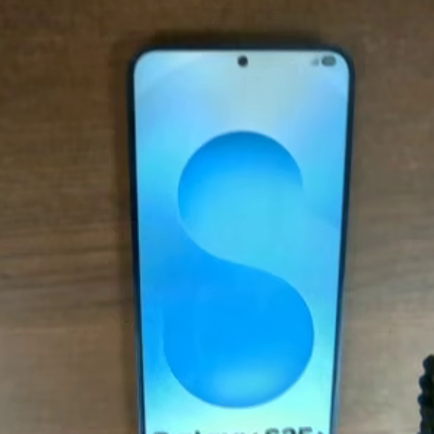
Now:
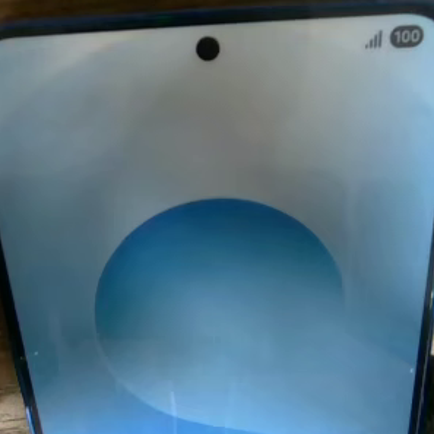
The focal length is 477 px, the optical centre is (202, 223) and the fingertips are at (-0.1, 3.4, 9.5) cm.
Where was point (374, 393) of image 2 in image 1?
[321, 246]
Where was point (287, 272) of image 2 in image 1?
[277, 172]
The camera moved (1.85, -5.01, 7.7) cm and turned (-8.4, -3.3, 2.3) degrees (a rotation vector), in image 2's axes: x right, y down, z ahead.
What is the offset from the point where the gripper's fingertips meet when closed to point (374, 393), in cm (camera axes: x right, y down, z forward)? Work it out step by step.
Match in image 1: (321, 246)
Lens distortion: small
Without the rotation = (321, 246) rotated by (8.4, 3.3, -2.3) degrees = (351, 170)
Disparity in y = 170 - 393 = -223 px
Pixels from centre = 170 - 223 = -53 px
Depth = (focal length · move down - pixels from centre · move ahead) / disparity = (477 · (-5.01) - (-53) · 7.7) / (-223) = (-2389.77 - (-408.1)) / (-223) = -1981.67 / (-223) = 8.9 cm
Right of the camera = (x - centre x) · depth / focal length = (374 - 202) · 8.9 / 477 = 3.2 cm
Down from the camera = (y - centre y) · depth / focal length = (393 - 223) · 8.9 / 477 = 3.2 cm
From the fingertips = (right, down, depth) - fingertips = (3.2, 3.2, 8.9) - (-0.1, 3.4, 9.5) = (3.3, -0.2, -0.6) cm
Would the fingertips close on that exact spot? maybe
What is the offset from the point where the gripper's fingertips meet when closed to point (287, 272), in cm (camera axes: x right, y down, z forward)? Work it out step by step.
Match in image 1: (277, 172)
Lens distortion: small
Without the rotation = (277, 172) rotated by (8.4, 3.3, -2.3) degrees = (304, 95)
Disparity in y = 95 - 272 = -177 px
Pixels from centre = 95 - 223 = -128 px
Depth = (focal length · move down - pixels from centre · move ahead) / disparity = (477 · (-5.01) - (-128) · 7.7) / (-177) = (-2389.77 - (-985.6)) / (-177) = -1404.17 / (-177) = 7.9 cm
Right of the camera = (x - centre x) · depth / focal length = (287 - 202) · 7.9 / 477 = 1.4 cm
Down from the camera = (y - centre y) · depth / focal length = (272 - 223) · 7.9 / 477 = 0.8 cm
From the fingertips = (right, down, depth) - fingertips = (1.4, 0.8, 7.9) - (-0.1, 3.4, 9.5) = (1.5, -2.6, -1.6) cm
Would the fingertips close on that exact spot? no
